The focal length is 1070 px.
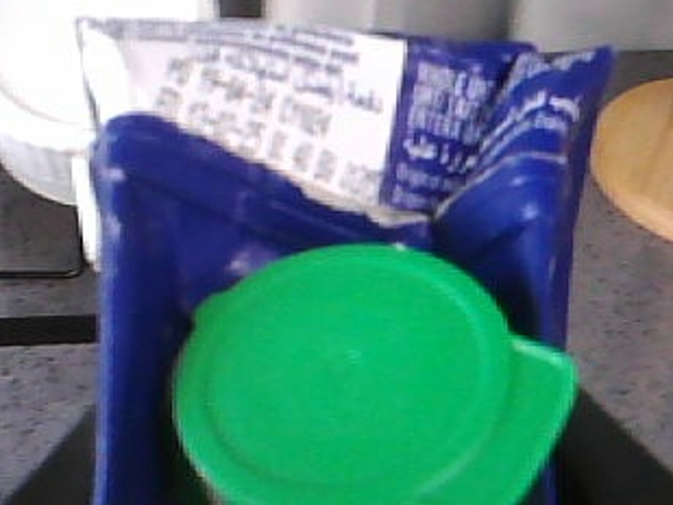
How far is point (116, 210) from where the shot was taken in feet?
0.30

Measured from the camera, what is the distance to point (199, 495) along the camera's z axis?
0.09 metres

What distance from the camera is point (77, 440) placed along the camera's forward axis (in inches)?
3.90

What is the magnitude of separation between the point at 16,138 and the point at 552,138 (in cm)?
21.5

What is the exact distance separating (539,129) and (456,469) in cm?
3.6

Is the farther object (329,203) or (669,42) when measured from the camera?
(669,42)

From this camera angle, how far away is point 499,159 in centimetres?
10.3

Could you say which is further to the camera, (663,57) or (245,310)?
(663,57)

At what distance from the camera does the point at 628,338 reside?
413mm

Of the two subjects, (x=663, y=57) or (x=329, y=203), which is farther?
(x=663, y=57)

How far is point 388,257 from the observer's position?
91 millimetres

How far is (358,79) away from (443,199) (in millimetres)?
15

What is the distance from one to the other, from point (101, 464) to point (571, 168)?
0.05 metres

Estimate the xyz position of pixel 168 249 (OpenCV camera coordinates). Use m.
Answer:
(-0.015, 0.000, 0.095)

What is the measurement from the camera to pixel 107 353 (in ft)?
0.29

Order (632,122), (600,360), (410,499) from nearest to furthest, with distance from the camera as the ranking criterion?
(410,499)
(600,360)
(632,122)

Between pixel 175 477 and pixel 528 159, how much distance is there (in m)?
0.04

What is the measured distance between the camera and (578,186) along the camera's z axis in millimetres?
105

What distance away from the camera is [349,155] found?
0.10 m

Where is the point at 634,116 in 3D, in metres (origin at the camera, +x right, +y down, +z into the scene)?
(0.143, -0.065, 0.507)

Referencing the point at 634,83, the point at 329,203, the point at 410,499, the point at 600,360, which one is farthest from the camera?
the point at 634,83

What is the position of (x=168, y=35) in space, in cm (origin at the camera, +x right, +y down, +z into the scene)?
(-1.6, -2.1, 10.4)

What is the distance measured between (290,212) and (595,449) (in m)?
0.04
